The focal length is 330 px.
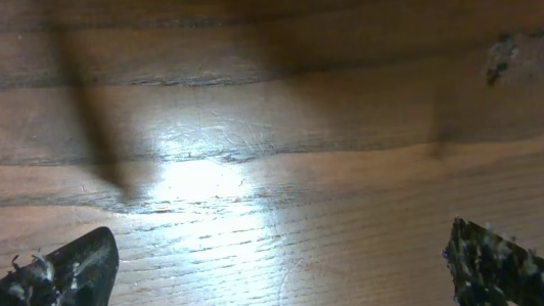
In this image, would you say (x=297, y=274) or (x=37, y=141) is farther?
(x=297, y=274)

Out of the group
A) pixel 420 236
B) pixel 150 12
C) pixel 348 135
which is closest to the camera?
pixel 150 12

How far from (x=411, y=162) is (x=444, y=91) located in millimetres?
27

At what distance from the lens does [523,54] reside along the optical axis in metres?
0.103

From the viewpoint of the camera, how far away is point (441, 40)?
0.098 metres

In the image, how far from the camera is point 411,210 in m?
0.128

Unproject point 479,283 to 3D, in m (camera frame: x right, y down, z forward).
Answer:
(0.050, 0.032, 0.081)

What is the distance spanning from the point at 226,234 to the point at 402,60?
0.084 meters

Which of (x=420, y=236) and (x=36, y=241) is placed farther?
(x=420, y=236)

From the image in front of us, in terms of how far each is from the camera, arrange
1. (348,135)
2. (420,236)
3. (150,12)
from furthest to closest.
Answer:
(420,236), (348,135), (150,12)

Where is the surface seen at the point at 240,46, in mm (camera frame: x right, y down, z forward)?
(-9, -30, 92)

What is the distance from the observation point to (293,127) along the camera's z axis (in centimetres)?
10.6

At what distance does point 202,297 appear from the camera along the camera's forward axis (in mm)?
137

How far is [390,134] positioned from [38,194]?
11.6 centimetres

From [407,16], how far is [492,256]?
2.63 inches

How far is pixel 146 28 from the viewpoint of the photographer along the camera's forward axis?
0.087m

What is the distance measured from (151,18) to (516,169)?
0.138 metres

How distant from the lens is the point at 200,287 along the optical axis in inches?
5.28

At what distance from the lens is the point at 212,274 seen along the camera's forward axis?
0.132 meters

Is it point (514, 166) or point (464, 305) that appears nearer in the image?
point (464, 305)

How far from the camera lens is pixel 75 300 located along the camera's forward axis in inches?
3.14

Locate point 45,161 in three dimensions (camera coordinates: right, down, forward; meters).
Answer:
(-0.069, 0.002, 0.101)

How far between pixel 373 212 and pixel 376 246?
18 millimetres
